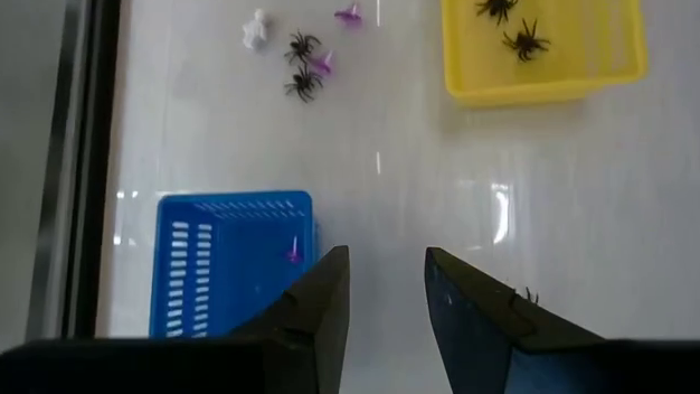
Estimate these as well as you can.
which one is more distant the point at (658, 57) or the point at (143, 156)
The point at (143, 156)

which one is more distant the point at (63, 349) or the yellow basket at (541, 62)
The yellow basket at (541, 62)

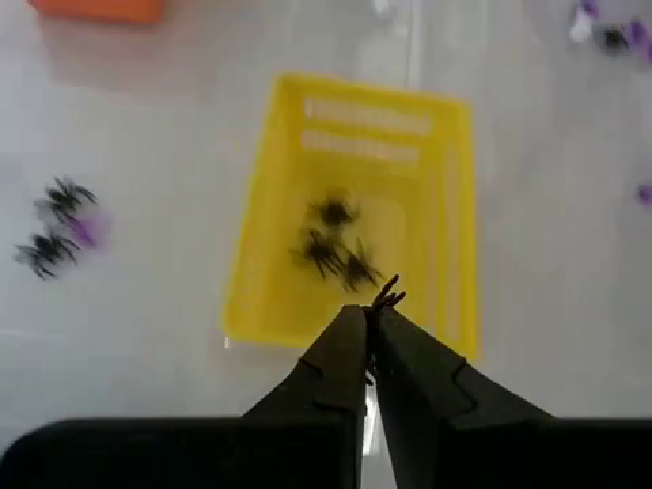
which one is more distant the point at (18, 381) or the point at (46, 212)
The point at (46, 212)

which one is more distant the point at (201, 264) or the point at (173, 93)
The point at (173, 93)

